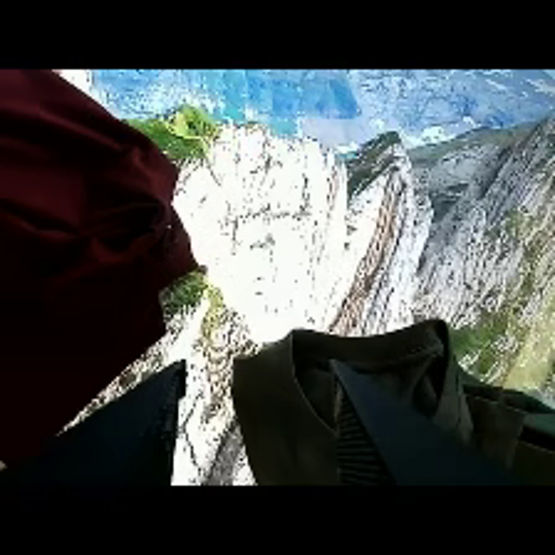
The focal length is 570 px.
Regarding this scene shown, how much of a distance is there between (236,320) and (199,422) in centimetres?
9.9

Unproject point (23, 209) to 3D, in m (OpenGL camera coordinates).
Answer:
(-0.172, 0.078, -0.448)

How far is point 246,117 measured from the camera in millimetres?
531

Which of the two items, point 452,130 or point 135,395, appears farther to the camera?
point 452,130

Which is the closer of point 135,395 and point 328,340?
point 135,395

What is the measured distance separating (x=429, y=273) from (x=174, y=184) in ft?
0.89

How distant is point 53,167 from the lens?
1.553 ft

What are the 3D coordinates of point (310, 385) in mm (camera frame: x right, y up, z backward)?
(63, -70, -512)

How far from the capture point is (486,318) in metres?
0.59

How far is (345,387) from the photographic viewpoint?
0.14 metres

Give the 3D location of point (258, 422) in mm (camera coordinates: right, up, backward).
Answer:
(16, -103, -509)

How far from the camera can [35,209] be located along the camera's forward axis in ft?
1.48

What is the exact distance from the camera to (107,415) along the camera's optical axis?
12.7 centimetres

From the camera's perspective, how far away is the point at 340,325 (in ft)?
1.82

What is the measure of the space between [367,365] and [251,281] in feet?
0.43

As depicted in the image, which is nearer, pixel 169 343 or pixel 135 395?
pixel 135 395

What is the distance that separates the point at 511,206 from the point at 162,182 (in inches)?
14.30

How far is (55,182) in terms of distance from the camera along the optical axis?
0.47 m

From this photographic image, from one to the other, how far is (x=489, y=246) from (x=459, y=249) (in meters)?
0.03

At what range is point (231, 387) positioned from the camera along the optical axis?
1.714ft

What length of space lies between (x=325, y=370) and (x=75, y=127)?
11.91 inches
